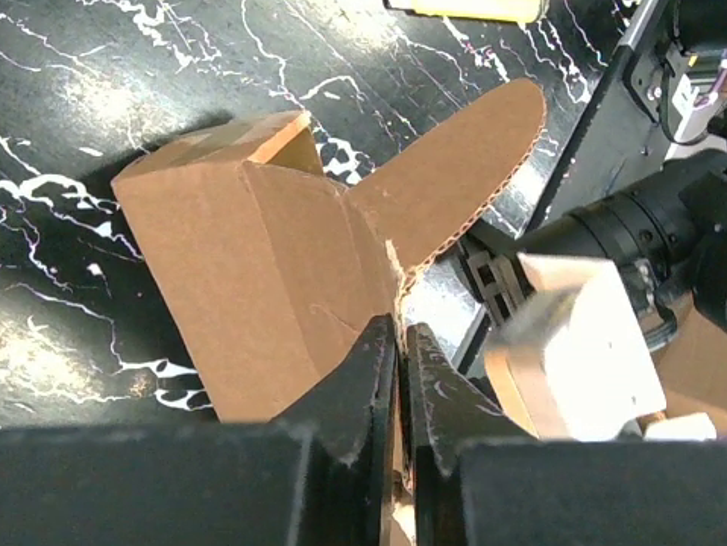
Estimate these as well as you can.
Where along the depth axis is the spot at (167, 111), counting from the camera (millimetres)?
318 mm

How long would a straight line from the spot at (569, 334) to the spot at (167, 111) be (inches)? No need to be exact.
10 in

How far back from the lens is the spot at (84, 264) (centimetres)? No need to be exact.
31 cm

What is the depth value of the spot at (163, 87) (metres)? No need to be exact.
0.31 m

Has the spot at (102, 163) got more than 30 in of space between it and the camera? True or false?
False

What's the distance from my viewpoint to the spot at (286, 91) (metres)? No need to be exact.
0.35 m

